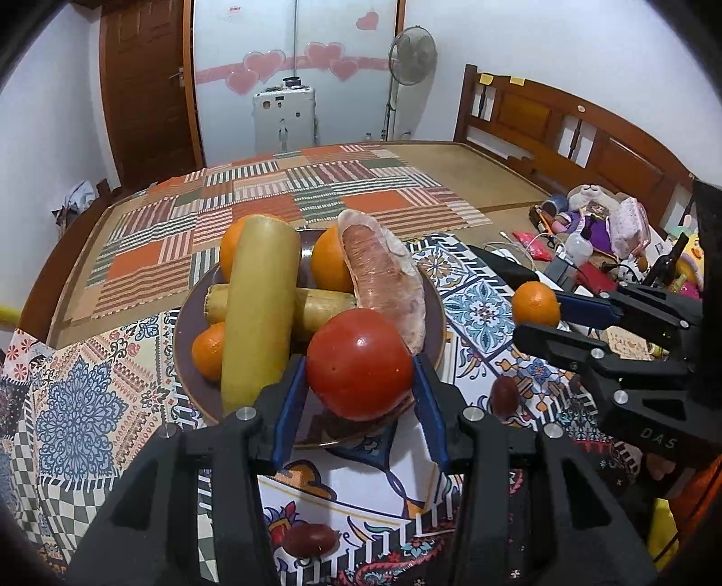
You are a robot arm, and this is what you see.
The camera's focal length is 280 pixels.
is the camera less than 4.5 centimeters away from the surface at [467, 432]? no
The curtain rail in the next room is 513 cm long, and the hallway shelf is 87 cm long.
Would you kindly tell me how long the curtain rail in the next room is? 513 cm.
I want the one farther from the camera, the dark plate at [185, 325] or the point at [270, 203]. the point at [270, 203]
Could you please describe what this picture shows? A dark gripper holds a red, tomato-like object over a plate of fruit and other food on a patterned cloth, while another gripper at the right holds a small orange fruit, in a room with a wooden headboard, a fan and a door.
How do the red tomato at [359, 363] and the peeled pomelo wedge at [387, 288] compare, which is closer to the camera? the red tomato
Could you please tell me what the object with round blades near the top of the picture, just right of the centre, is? A standing fan.
